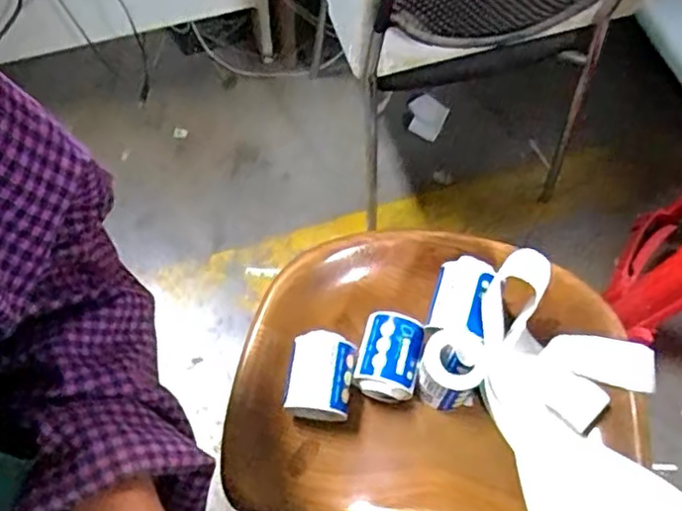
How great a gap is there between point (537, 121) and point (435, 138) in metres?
0.227

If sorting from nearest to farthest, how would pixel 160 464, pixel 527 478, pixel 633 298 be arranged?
1. pixel 160 464
2. pixel 527 478
3. pixel 633 298

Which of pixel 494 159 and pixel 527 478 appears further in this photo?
pixel 494 159

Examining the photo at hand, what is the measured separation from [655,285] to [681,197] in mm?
298

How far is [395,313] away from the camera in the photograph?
0.613 m

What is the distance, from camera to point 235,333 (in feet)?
4.431

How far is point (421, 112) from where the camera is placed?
1.452m

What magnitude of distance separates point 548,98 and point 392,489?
37.92 inches

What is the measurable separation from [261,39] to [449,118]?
46.6 centimetres

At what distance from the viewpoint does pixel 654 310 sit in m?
1.229

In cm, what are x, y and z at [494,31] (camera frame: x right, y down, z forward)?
(22.8, -33.4, 97.0)

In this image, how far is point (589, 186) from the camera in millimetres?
1451

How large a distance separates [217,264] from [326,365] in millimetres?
881

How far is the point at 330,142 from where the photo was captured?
1432 mm

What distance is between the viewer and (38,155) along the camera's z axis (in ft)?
1.069

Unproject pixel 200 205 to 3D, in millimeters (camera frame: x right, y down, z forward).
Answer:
(-317, -115, 1504)

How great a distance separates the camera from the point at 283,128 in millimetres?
1483

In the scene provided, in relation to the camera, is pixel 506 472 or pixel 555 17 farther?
pixel 555 17

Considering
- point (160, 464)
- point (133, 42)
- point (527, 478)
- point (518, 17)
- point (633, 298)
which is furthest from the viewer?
point (133, 42)

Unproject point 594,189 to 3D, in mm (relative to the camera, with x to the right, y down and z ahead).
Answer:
(558, -146, 1446)

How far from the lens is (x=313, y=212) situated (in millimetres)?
1428

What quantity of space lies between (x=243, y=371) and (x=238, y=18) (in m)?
1.061
